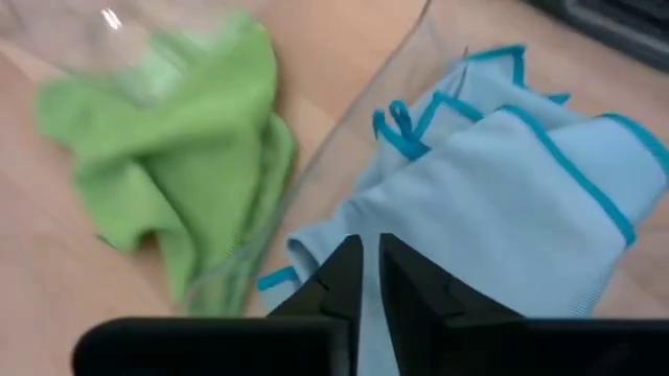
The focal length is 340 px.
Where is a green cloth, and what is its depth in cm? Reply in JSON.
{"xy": [180, 142], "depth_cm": 23.7}
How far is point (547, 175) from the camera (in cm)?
14.6
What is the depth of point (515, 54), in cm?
21.0
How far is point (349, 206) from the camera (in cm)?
17.0
